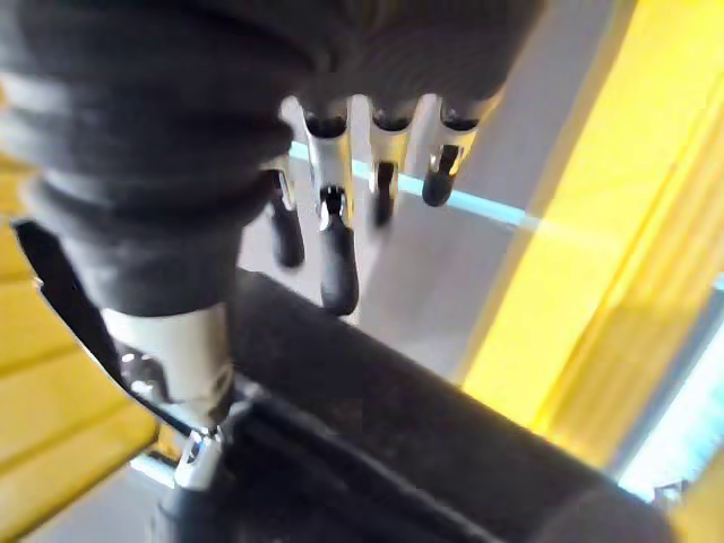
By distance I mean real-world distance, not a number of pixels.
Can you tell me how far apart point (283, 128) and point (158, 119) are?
0.02 m

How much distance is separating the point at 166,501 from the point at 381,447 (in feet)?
0.29

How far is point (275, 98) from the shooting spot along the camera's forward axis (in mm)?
65

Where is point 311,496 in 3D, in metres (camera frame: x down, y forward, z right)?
(0.089, 0.154, -0.014)

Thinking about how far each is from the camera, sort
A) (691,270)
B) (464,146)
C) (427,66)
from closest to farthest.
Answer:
(427,66) → (464,146) → (691,270)

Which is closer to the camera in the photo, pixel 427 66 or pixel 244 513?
pixel 427 66

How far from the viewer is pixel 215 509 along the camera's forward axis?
14.7cm

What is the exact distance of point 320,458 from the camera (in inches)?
6.24

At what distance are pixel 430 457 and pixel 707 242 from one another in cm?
21.8

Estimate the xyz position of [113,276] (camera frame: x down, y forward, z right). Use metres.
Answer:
(-0.002, 0.067, -0.043)

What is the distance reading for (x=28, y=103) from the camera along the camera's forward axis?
0.05 meters

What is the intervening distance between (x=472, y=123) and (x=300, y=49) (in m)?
0.08

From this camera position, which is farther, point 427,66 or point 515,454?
point 515,454

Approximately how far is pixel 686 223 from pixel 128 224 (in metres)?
0.29

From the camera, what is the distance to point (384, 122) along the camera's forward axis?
0.12 metres

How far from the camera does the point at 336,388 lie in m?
0.17

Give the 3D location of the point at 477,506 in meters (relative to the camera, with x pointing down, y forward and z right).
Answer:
(0.088, 0.144, 0.053)

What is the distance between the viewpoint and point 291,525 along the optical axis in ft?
0.48

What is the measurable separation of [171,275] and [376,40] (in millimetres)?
63

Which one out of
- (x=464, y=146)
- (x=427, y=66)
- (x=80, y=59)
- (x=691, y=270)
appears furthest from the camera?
(x=691, y=270)

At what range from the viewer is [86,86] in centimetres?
4.8

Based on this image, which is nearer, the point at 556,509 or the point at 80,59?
the point at 80,59

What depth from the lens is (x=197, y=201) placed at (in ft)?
0.20
